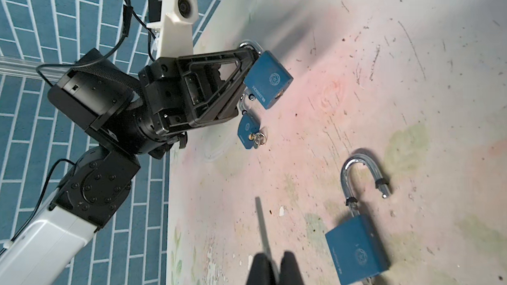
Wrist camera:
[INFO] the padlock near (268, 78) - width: 3.3 cm.
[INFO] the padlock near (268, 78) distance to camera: 23.6 cm.
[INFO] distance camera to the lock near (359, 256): 21.1 cm.
